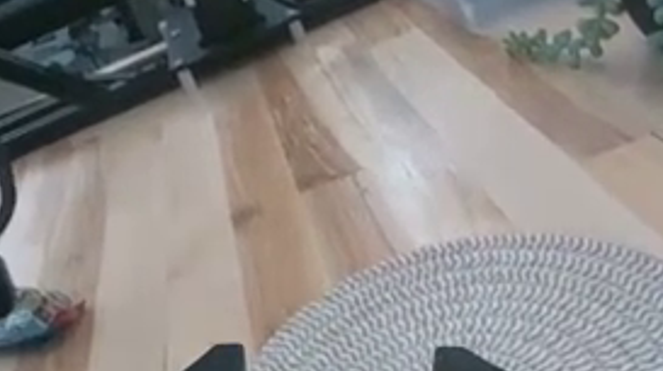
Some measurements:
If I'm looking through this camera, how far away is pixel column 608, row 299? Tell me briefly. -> From the viewpoint of this photo, pixel column 608, row 299 is 0.299 m away.
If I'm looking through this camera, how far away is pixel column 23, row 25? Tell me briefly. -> From the viewpoint of this photo, pixel column 23, row 25 is 1.012 m away.
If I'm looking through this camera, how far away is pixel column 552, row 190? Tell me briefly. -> From the viewpoint of this photo, pixel column 552, row 190 is 0.385 m away.
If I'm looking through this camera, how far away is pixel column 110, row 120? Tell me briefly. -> From the viewpoint of this photo, pixel column 110, row 120 is 0.722 m away.
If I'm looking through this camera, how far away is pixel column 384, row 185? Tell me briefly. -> From the viewpoint of this photo, pixel column 384, row 185 is 0.444 m away.
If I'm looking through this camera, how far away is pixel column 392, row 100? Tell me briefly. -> From the viewpoint of this photo, pixel column 392, row 100 is 0.538 m away.
